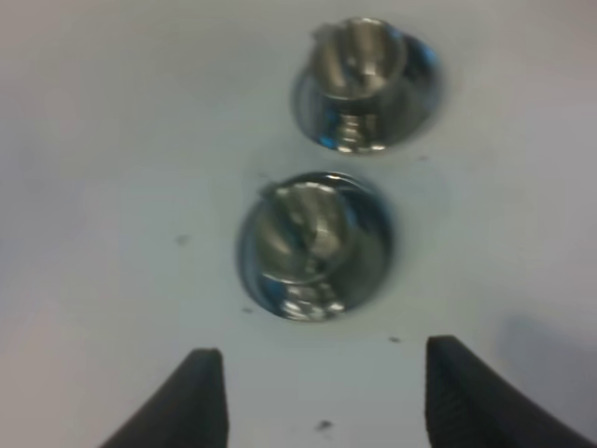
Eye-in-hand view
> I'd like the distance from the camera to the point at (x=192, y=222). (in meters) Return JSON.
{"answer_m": 0.423}
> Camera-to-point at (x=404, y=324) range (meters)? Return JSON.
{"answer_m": 0.349}
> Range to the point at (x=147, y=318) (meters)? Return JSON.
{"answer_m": 0.393}
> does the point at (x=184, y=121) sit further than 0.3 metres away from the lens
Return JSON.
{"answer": true}
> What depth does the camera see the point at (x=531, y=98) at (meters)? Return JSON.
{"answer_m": 0.402}
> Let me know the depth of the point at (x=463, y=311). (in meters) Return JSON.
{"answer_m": 0.345}
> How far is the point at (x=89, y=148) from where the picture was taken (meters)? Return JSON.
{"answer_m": 0.483}
